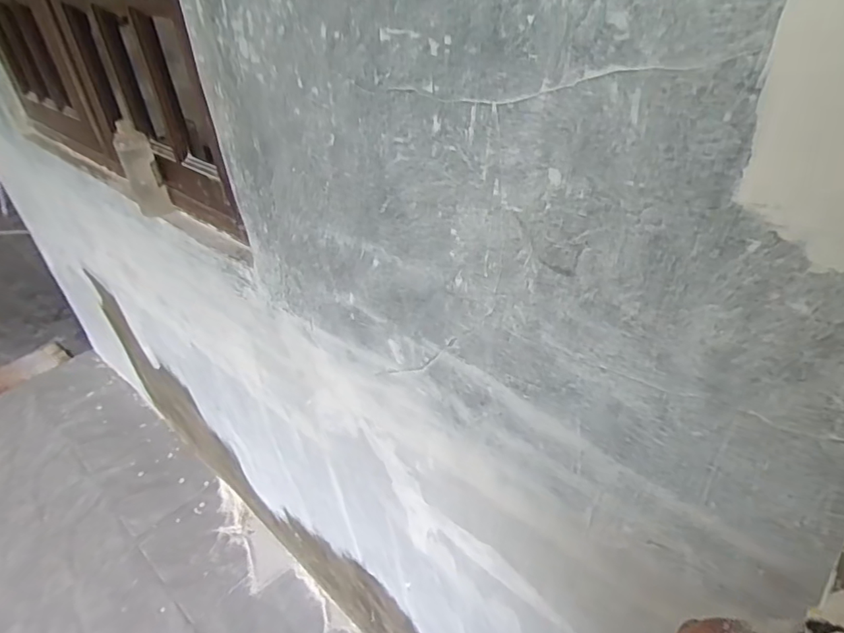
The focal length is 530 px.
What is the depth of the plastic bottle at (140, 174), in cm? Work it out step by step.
Opposite edges: (121, 119), (160, 217)
True size ≈ 18.0 cm
Size in pixels = √((160 - 121)² + (217 - 119)²) = 105 px
Distance = focal length · true size / size in pixels = 530 · 18.0 / 105 = 90.9 cm
